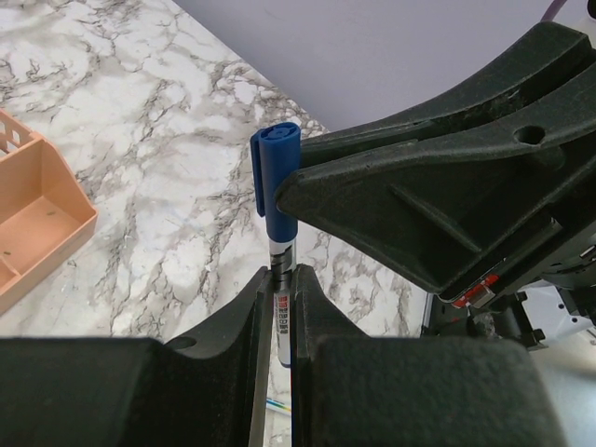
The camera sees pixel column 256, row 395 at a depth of 4 inches.
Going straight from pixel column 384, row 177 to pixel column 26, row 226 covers 14 inches.
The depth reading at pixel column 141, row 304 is 14 inches.
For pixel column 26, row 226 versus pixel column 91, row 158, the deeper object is pixel column 91, row 158.
